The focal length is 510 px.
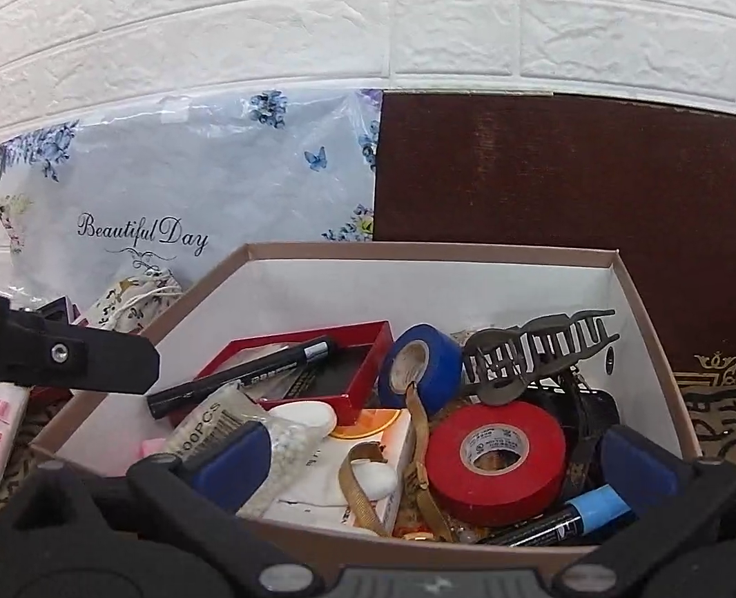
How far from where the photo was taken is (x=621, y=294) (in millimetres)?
315

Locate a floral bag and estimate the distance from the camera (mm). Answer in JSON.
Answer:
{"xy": [184, 202], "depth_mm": 433}

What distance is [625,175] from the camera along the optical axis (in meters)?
0.33

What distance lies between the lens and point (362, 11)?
367 mm

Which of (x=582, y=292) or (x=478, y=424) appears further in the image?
(x=582, y=292)

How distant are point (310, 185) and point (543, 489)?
0.28m

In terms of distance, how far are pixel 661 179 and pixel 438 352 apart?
8.42 inches

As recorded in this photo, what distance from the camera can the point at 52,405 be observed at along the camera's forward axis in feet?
1.37

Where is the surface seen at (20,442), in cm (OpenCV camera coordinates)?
(-31.3, 12.2, 36.7)

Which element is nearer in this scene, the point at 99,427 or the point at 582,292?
the point at 99,427

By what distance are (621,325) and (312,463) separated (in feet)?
0.71

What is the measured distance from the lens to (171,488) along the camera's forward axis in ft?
0.26

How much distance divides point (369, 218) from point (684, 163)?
0.804 feet

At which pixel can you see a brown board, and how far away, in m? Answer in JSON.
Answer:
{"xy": [632, 202], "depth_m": 0.339}

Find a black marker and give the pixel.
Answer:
(246,374)

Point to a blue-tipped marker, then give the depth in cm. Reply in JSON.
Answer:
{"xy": [563, 519], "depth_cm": 19.8}

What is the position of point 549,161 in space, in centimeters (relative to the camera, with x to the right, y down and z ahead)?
(12.9, -10.0, 34.6)

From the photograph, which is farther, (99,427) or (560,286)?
(560,286)

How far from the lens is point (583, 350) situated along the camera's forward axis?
0.937ft

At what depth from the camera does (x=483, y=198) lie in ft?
1.21

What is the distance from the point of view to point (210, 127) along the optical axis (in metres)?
0.40

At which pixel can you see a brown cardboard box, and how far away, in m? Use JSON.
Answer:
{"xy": [647, 334], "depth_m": 0.252}
